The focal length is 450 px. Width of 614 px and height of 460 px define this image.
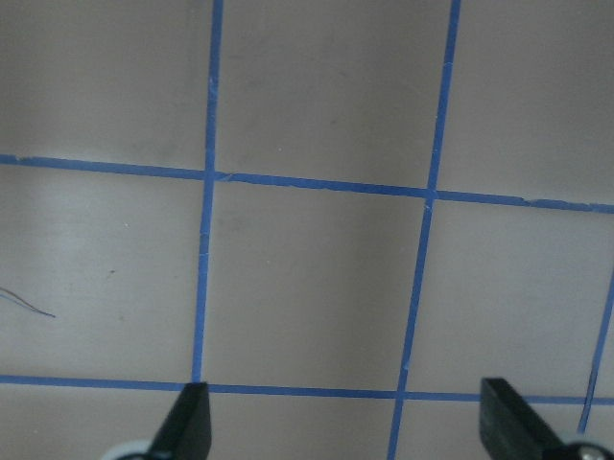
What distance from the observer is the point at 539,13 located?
46.1 cm

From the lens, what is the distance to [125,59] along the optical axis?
1.428 feet

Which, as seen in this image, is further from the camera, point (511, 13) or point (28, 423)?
point (28, 423)

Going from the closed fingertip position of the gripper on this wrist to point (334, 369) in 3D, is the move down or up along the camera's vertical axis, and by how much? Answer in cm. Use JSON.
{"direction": "down", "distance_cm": 10.3}

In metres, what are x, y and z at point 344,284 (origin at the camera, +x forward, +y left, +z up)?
(0.497, -0.040, -0.060)

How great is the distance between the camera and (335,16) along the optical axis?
0.45 m

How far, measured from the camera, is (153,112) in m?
0.45

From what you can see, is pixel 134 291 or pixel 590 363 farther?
pixel 590 363

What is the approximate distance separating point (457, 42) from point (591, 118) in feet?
0.57

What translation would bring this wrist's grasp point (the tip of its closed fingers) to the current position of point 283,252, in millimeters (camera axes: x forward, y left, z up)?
(324, 39, 33)

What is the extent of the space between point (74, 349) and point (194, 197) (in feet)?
0.70

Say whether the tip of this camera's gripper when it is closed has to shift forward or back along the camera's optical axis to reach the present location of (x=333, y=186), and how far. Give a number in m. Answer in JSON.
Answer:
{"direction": "forward", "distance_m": 0.316}

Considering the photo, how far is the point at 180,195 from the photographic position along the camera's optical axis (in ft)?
1.52

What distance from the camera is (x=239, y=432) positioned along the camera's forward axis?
518 mm

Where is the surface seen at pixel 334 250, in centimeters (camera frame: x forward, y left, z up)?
(48.9, -2.8, -2.3)

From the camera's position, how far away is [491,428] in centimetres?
13.6

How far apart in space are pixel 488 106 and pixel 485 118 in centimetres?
1.2

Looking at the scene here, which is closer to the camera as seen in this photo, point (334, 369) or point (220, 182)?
point (220, 182)

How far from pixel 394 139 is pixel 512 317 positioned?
0.829ft

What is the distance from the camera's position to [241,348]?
1.639 ft

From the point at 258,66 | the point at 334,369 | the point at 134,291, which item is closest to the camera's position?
the point at 258,66

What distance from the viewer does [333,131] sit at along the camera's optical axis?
46.5 cm

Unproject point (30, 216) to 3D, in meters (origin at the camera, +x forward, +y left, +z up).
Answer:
(0.455, 0.285, 0.014)

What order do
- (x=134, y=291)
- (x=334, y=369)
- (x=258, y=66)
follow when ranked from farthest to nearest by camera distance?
(x=334, y=369), (x=134, y=291), (x=258, y=66)

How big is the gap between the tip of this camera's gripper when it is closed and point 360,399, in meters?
0.39

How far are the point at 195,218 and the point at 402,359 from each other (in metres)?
0.28

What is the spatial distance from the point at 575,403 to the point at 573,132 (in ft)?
1.09
